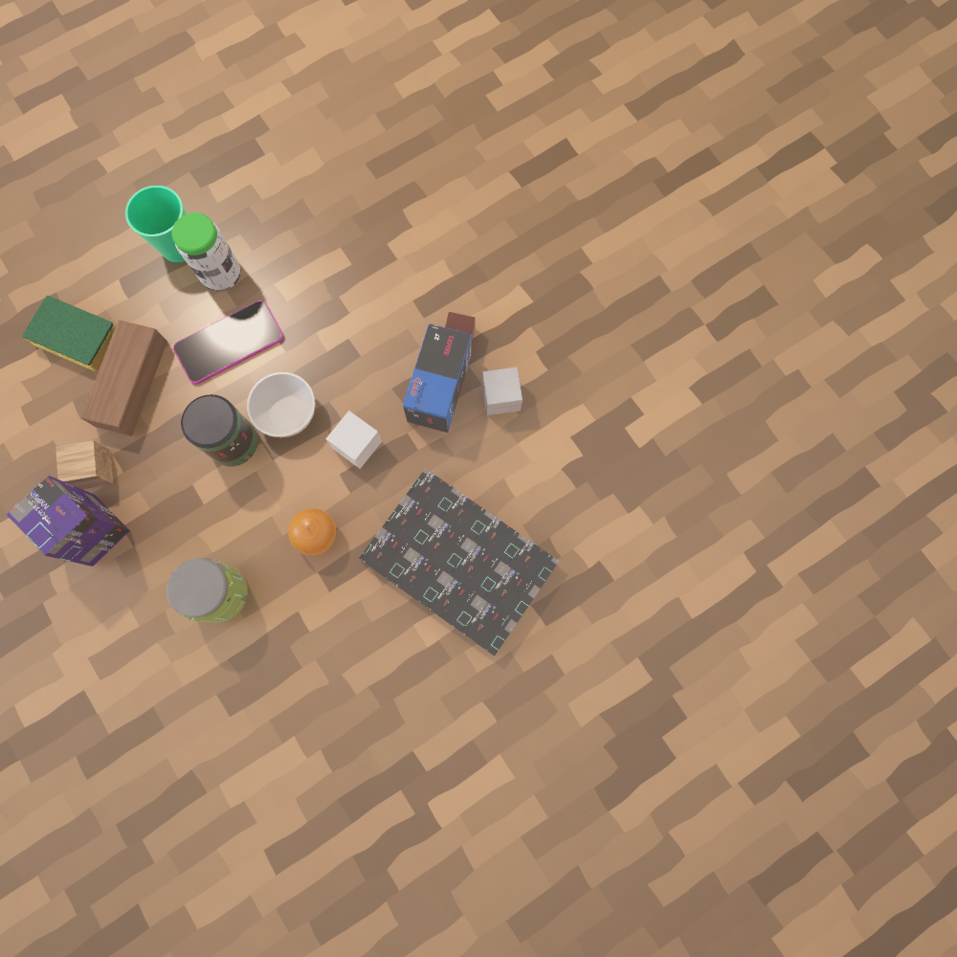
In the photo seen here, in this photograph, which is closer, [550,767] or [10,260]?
[550,767]

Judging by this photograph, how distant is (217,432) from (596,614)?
1.865 ft

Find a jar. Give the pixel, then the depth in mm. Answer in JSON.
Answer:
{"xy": [206, 251], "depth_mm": 1063}

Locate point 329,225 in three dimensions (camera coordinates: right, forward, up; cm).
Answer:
(-23.2, 119.7, 39.5)

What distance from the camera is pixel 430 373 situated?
1.06 m

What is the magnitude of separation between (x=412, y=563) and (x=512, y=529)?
0.477 ft

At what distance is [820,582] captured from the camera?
42.53 inches

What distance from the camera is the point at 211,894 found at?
38.76 inches

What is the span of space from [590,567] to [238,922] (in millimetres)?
647

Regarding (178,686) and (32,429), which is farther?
(32,429)

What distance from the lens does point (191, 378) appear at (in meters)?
1.13

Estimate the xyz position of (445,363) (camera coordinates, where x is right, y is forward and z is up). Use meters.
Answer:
(-0.046, 1.066, 0.160)

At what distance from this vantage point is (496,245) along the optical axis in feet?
3.91

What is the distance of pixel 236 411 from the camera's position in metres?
1.03

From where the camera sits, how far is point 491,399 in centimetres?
108.3

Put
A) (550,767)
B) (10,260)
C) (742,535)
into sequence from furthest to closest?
(10,260) → (742,535) → (550,767)

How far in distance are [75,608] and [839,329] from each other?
118.4 centimetres

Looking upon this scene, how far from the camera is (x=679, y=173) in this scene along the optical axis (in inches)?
48.14

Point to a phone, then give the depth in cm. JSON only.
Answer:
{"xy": [228, 342], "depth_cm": 114.4}
